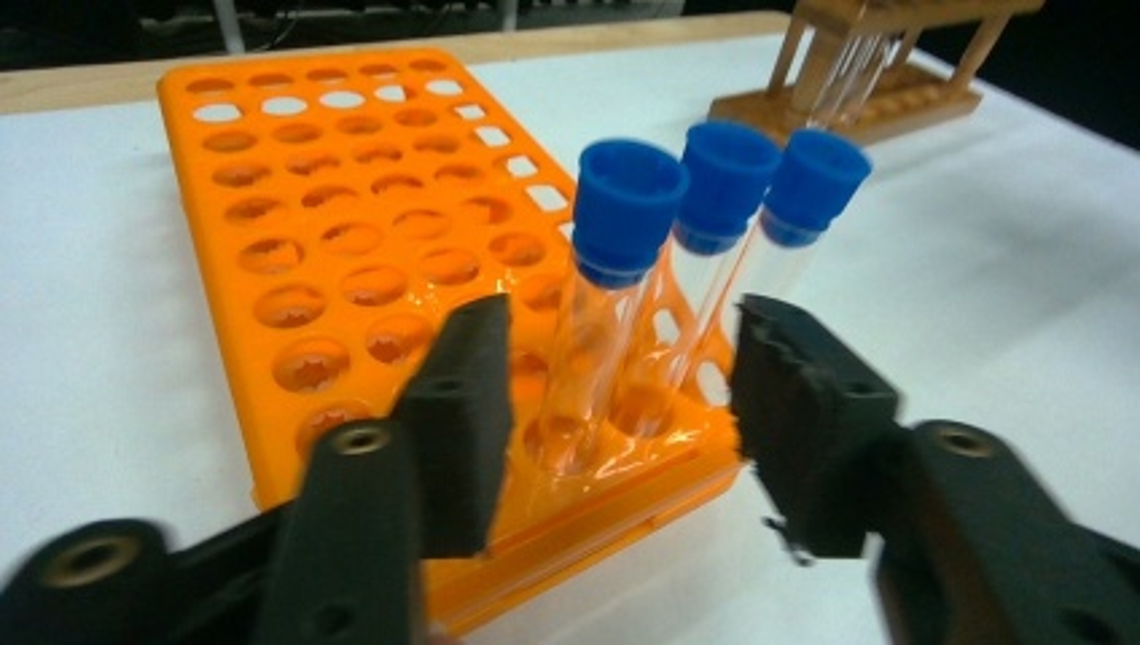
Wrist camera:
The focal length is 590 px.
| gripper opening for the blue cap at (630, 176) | 14 mm |
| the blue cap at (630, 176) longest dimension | 22 mm |
